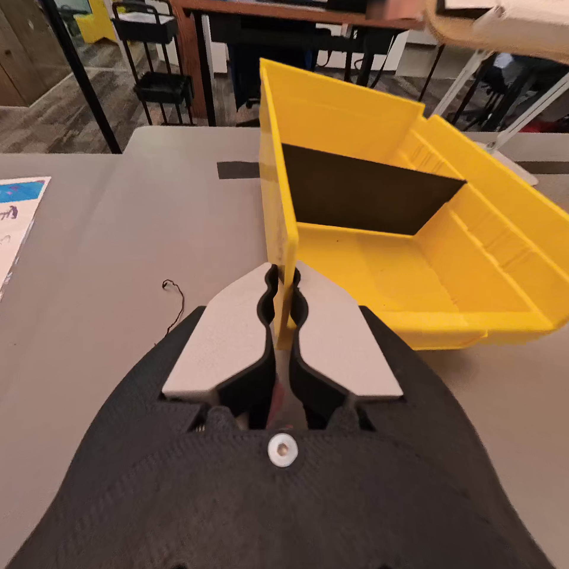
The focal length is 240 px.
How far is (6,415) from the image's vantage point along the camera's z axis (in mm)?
156

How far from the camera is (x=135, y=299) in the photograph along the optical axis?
0.215 m

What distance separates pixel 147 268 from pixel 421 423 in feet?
0.826

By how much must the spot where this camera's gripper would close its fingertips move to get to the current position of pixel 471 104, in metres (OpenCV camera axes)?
(2.521, -2.415, 3.069)

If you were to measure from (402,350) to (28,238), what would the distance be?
1.442 feet

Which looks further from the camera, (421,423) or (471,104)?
(471,104)

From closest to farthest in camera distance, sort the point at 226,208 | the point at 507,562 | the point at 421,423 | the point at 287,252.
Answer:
the point at 507,562, the point at 421,423, the point at 287,252, the point at 226,208

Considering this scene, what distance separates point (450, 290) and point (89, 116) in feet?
9.744

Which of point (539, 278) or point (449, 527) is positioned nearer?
point (449, 527)

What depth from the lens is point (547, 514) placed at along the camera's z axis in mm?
146

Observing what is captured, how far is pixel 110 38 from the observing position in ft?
11.334

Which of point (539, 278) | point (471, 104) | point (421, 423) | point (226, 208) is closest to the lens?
point (421, 423)

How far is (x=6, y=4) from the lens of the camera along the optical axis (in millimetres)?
1945

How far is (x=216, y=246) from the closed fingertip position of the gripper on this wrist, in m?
0.146

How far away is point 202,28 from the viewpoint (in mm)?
1281

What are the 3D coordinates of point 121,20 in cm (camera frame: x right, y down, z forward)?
(-80.4, -129.9, 117.5)

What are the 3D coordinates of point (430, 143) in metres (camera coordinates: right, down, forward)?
(0.160, -0.154, 0.262)

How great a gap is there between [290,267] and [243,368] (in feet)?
0.178

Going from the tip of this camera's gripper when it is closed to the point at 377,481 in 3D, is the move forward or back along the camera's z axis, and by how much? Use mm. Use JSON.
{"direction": "back", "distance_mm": 98}

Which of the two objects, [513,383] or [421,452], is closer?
[421,452]

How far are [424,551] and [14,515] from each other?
0.209 m

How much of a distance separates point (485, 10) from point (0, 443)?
23.12 inches

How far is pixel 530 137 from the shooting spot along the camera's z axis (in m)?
0.547

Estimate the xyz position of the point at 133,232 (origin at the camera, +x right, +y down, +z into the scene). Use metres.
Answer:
(-0.168, -0.058, 0.266)

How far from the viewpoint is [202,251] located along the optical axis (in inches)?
10.11

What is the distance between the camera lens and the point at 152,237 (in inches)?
10.39

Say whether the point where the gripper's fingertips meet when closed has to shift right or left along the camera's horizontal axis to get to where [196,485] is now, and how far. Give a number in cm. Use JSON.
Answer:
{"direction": "left", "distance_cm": 1.7}
